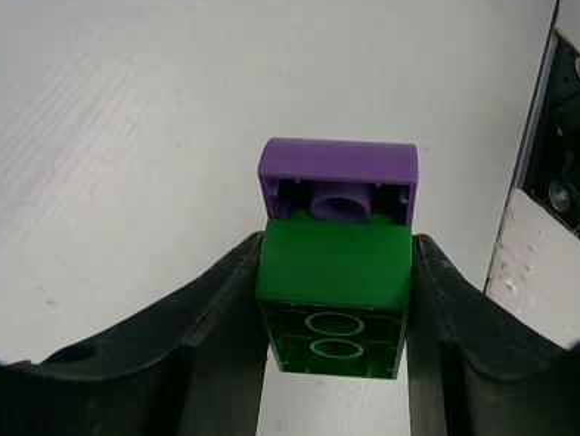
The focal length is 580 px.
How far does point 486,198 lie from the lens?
0.460 meters

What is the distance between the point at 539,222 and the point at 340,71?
22.7 cm

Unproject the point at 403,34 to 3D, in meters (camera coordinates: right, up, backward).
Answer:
(0.091, 0.147, -0.449)

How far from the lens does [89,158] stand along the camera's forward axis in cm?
31.2

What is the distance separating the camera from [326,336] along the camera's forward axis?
13.1cm

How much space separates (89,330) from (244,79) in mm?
173

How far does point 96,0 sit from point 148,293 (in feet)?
0.543

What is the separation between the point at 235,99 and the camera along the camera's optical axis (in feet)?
1.186

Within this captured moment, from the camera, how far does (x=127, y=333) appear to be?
0.088 metres

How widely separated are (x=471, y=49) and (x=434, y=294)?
444 mm

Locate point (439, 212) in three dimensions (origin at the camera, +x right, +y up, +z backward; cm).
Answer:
(11.3, 0.4, -43.0)

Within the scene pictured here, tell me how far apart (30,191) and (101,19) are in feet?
0.345

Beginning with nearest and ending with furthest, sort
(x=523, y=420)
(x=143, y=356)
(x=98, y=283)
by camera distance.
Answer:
(x=523, y=420)
(x=143, y=356)
(x=98, y=283)

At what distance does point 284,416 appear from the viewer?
1.105 ft

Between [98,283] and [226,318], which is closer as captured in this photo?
[226,318]

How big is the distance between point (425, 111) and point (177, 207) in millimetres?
218

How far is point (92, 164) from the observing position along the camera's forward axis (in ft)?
1.022

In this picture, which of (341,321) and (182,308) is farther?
(341,321)

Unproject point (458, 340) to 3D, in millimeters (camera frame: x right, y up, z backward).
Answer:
(24, -17, -80)

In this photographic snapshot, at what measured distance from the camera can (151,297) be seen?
31.4 centimetres

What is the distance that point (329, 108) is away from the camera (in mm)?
398

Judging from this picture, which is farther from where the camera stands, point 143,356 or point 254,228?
point 254,228

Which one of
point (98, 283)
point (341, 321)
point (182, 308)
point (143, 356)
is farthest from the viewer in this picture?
point (98, 283)
